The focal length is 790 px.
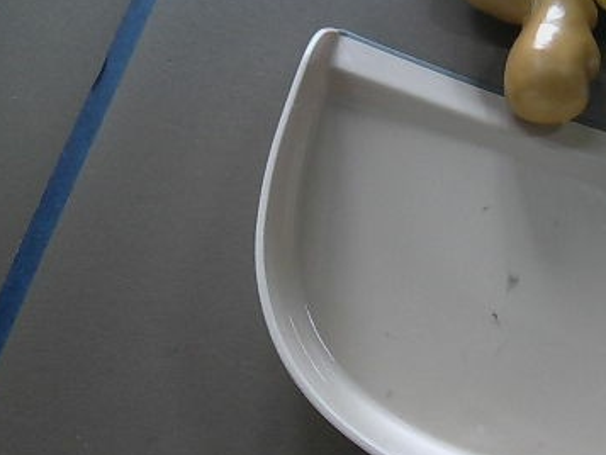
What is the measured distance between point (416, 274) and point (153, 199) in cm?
11.3

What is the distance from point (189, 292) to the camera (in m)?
0.326

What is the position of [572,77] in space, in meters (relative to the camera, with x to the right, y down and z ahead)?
(0.111, -0.062, 0.315)

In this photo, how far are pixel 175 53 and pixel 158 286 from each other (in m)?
0.102

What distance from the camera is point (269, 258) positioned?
31.4cm

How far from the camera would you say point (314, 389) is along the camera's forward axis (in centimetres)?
27.8

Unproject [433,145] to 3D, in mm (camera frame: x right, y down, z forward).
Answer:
(56, -36, 338)

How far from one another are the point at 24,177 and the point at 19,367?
7.7 centimetres

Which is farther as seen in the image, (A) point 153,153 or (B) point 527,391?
(A) point 153,153

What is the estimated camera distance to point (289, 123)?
1.083 ft

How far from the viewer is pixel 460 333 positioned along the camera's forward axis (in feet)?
1.043

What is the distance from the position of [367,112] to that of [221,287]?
0.097 meters

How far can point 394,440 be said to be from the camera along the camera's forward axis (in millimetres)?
298

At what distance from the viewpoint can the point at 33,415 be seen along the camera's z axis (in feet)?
1.033

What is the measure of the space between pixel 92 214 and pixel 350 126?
11.3 centimetres

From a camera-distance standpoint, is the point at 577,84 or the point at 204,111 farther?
the point at 204,111

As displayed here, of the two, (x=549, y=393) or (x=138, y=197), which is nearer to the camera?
(x=549, y=393)

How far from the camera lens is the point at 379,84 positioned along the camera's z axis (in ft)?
1.126

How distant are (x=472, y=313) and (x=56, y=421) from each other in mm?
168

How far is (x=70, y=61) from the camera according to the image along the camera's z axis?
350 mm

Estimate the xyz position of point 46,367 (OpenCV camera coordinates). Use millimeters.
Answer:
(-99, 54, 319)
